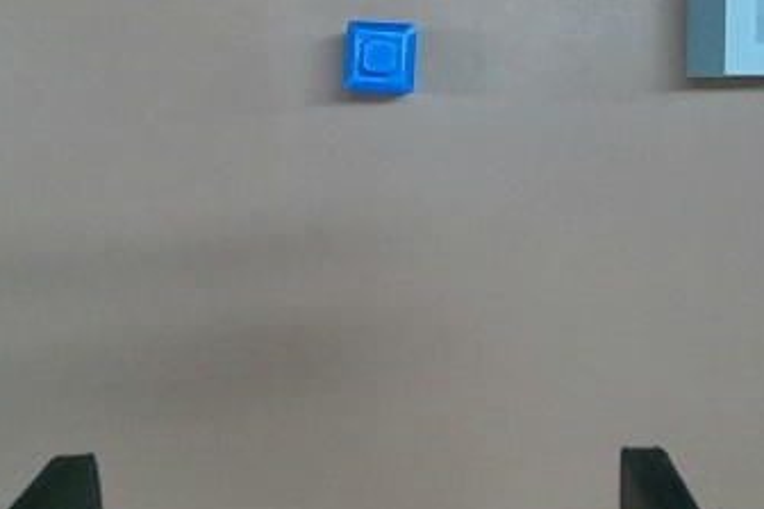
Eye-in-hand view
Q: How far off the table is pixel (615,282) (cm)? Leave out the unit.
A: 0.0
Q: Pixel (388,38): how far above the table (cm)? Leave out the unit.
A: 7.2
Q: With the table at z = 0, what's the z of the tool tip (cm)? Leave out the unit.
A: 49.7
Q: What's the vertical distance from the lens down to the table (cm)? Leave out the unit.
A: 65.0
